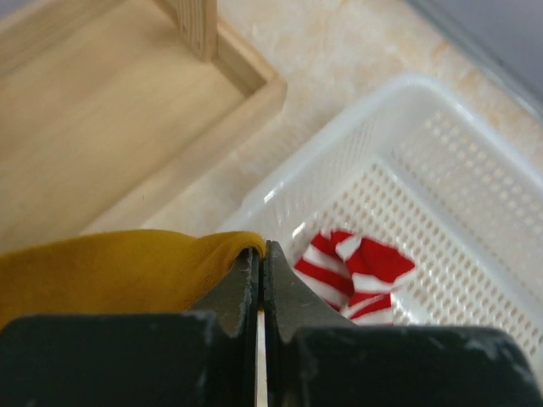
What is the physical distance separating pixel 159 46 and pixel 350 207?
0.920 ft

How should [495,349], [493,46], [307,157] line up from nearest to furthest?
[495,349] → [307,157] → [493,46]

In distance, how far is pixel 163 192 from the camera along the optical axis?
0.35 m

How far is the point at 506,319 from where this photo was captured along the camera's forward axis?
38.5cm

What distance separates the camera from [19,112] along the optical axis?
0.38 metres

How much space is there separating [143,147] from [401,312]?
31.8 cm

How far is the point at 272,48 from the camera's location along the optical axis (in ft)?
1.42

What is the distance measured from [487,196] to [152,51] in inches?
15.04

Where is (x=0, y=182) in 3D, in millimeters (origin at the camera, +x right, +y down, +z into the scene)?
(-275, -21, 362)

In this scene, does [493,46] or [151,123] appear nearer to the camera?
[151,123]

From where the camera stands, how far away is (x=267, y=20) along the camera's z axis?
440mm

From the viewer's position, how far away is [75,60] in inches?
15.66

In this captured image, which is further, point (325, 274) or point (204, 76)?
point (204, 76)

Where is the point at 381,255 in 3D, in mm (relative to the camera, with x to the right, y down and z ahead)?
(99, 47, 332)

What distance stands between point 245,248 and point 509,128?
43.9 cm

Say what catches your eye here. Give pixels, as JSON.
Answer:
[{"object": "mustard yellow sock", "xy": [67, 279]}]

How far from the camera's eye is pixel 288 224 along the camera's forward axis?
366mm

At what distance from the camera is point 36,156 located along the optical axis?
0.37 metres
